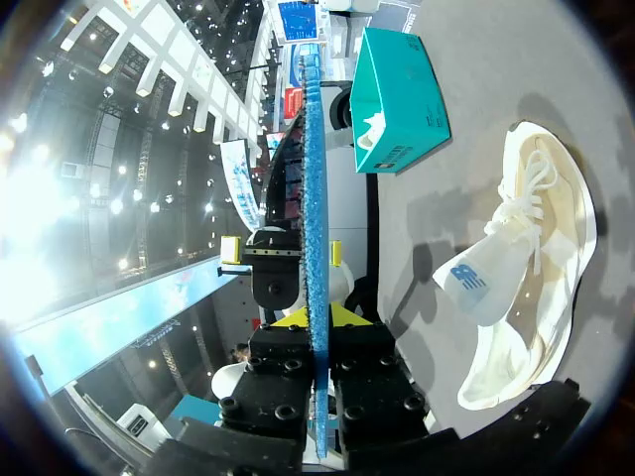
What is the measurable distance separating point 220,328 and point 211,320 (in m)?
0.686

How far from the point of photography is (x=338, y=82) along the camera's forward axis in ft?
9.018

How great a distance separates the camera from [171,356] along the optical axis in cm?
409.3

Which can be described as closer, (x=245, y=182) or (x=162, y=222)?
(x=162, y=222)

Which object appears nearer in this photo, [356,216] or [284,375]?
[284,375]

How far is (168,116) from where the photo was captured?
165.90 inches

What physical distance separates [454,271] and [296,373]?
11.9 cm

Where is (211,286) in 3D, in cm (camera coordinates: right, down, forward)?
(-361.5, 189.6, 606.6)

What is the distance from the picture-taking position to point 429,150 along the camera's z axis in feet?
1.356

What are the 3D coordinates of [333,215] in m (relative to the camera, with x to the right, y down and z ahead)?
(0.150, -0.161, 2.647)

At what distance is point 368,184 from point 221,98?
270.34 inches

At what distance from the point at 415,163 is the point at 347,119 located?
2495 millimetres

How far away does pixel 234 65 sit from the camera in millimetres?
6121

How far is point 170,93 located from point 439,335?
24.156 feet

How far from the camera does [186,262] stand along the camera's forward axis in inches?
210.22

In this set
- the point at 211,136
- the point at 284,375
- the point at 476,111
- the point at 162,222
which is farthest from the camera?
the point at 211,136

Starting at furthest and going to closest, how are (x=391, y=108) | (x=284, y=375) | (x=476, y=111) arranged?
(x=391, y=108) → (x=476, y=111) → (x=284, y=375)

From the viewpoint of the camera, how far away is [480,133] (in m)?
0.234

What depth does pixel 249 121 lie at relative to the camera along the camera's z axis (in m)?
6.852

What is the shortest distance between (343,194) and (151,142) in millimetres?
5352

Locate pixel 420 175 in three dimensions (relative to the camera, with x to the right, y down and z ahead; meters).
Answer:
(0.253, -0.138, 0.490)

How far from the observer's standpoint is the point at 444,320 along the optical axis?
36.2 centimetres

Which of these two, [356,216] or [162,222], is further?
[162,222]
